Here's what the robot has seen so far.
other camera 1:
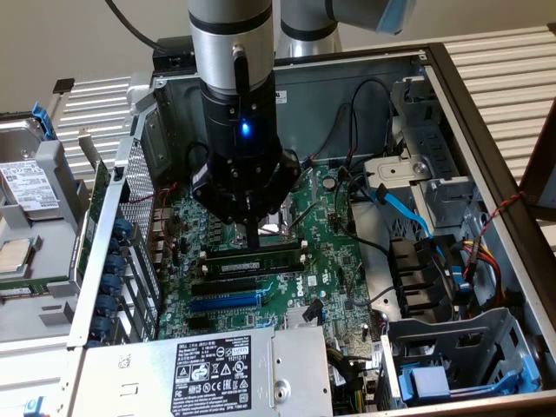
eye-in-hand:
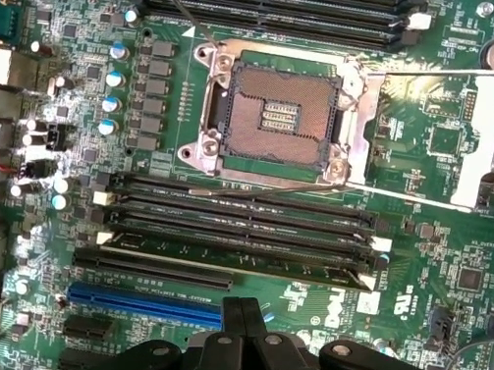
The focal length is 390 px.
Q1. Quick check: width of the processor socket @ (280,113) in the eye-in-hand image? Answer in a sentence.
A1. I'd put it at 57 millimetres.

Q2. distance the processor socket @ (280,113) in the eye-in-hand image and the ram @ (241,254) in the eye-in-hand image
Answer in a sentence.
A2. I get 80 millimetres.

